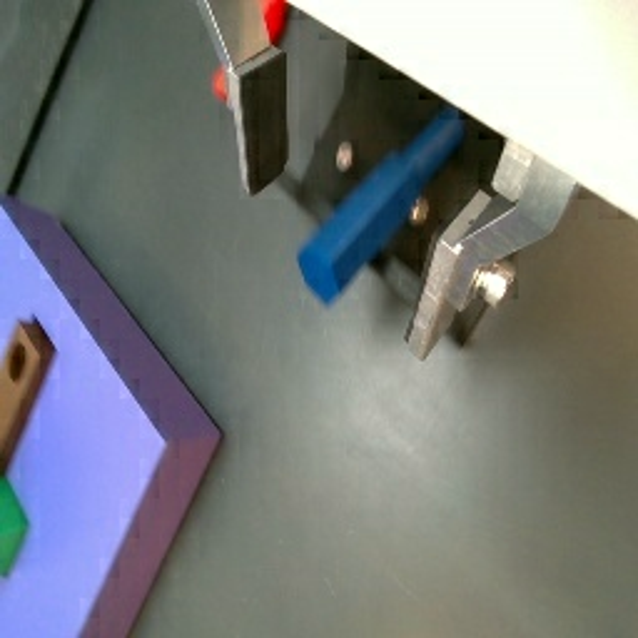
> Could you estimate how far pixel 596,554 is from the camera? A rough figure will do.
Estimated at 0.17 meters.
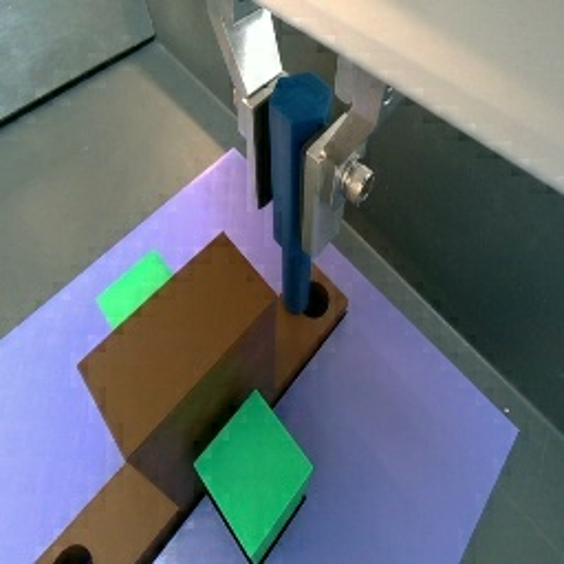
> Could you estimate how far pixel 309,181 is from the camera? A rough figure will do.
Estimated at 0.12 meters.
